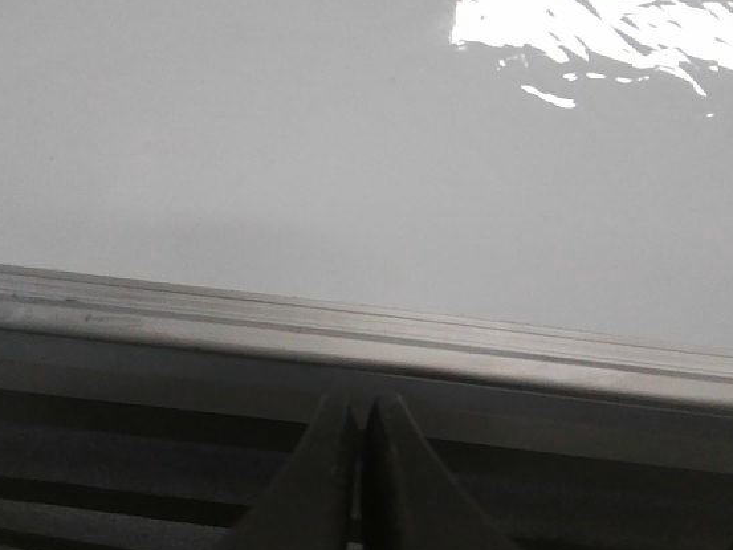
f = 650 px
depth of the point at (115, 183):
215 mm
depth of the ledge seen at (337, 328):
212 mm
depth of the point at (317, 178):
216 mm
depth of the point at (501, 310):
214 mm
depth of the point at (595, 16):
220 mm
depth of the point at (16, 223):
213 mm
